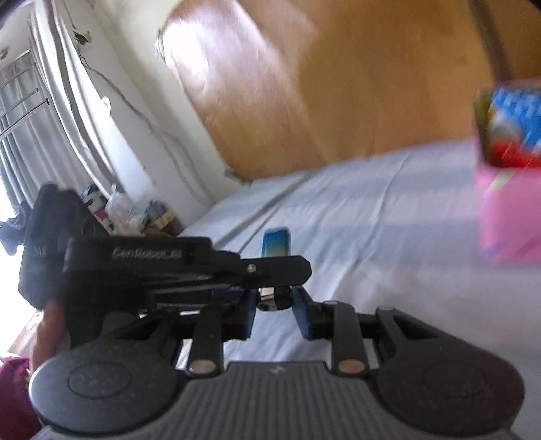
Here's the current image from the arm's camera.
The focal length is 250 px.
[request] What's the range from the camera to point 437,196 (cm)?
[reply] Close to 22.8 centimetres.
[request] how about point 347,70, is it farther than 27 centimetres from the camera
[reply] yes
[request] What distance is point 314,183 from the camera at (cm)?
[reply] Looks like 46.4 centimetres.
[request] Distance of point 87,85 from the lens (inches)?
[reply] 24.8 inches, roughly.
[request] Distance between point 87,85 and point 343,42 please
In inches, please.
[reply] Close to 36.2 inches.
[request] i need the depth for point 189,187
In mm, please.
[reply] Approximately 868 millimetres.
